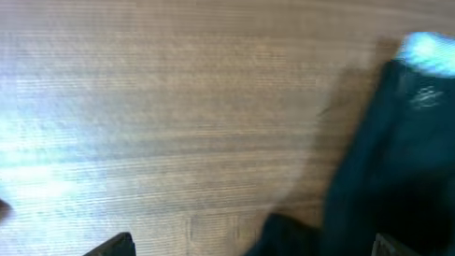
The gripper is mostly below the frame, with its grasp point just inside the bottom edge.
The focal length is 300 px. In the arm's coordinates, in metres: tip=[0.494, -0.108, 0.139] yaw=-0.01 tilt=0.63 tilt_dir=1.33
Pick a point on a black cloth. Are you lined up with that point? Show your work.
Black cloth: pixel (444, 182)
Where the gripper would land, going straight down: (224, 211)
Offset right in the picture ~ 0.202 m
Offset up in the picture ~ 0.025 m
Picture right, in the arm's axes = (cos(yaw), sin(yaw)) = (cos(-0.01), sin(-0.01)) = (1.000, -0.010)
Picture up, in the arm's axes = (-sin(yaw), cos(yaw)) = (0.010, 1.000)
Move = offset right * picture right + offset up * picture up = 0.202 * (1.000, -0.010) + 0.025 * (0.010, 1.000) = (0.202, 0.023) m
Target = tip + move = (0.494, -0.108) + (0.202, 0.023) = (0.696, -0.085) m
Length of the move = sqrt(0.202**2 + 0.023**2) = 0.203 m
Lined up (within 0.02 m)? 0.203 >= 0.02, so no
